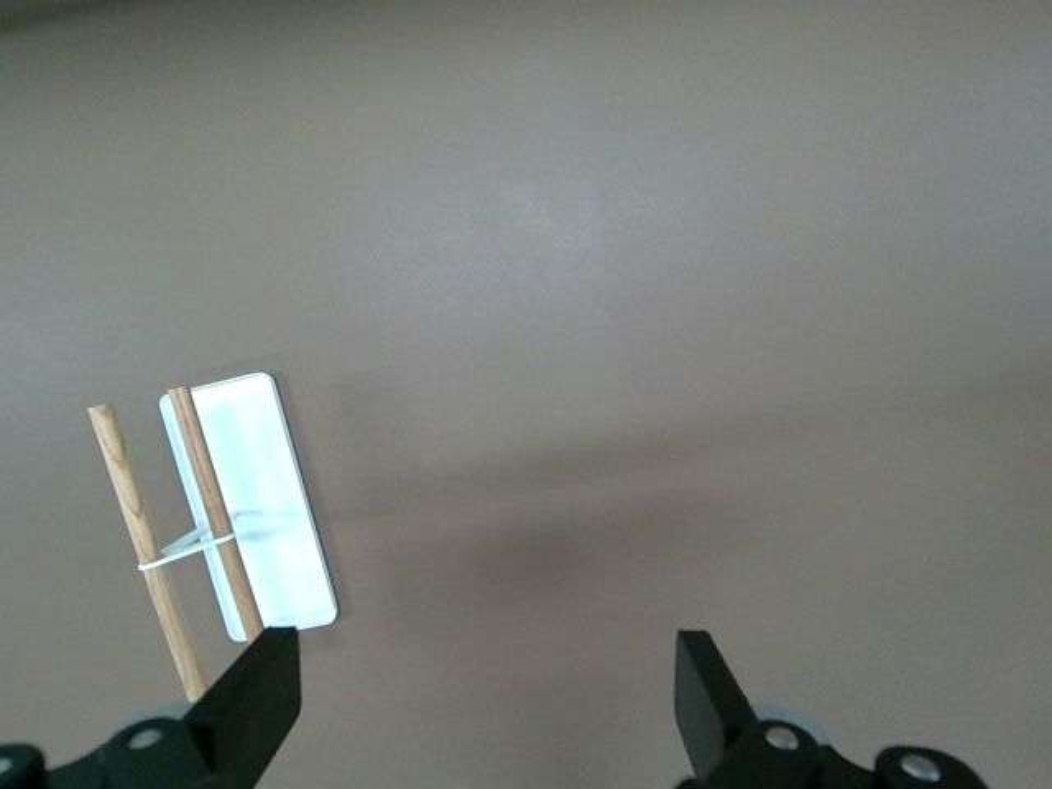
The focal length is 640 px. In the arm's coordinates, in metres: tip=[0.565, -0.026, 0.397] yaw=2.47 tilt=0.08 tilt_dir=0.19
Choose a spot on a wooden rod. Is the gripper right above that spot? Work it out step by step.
Wooden rod: pixel (104, 418)
Spot straight below the gripper: (543, 404)
Offset right in the picture ~ -0.302 m
Offset up in the picture ~ 0.013 m, after correcting for the viewing angle (in raw pixels, the point is below the landing spot)
Picture right, in the arm's axes = (cos(yaw), sin(yaw)) = (cos(2.47), sin(2.47)) = (-0.783, 0.622)
Picture up, in the arm's axes = (-sin(yaw), cos(yaw)) = (-0.622, -0.783)
Move = offset right * picture right + offset up * picture up = -0.302 * (-0.783, 0.622) + 0.013 * (-0.622, -0.783) = (0.228, -0.198) m
Goal = tip + move = (0.565, -0.026) + (0.228, -0.198) = (0.793, -0.224) m
Length of the move = sqrt(0.228**2 + (-0.198)**2) = 0.302 m
Lined up (within 0.02 m)? 0.302 >= 0.02, so no
